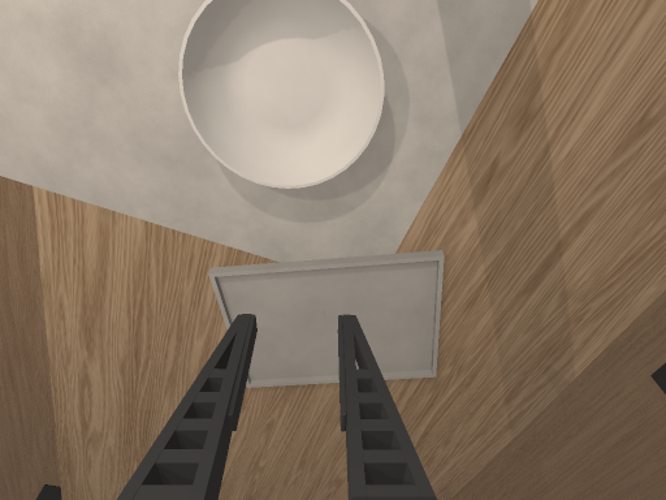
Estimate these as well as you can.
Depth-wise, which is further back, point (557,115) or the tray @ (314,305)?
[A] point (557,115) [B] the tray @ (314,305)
B
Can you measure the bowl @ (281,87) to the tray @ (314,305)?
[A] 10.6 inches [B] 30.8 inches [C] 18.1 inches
A
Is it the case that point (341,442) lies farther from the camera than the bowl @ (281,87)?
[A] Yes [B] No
A
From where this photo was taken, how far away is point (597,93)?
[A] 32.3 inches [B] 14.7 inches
B
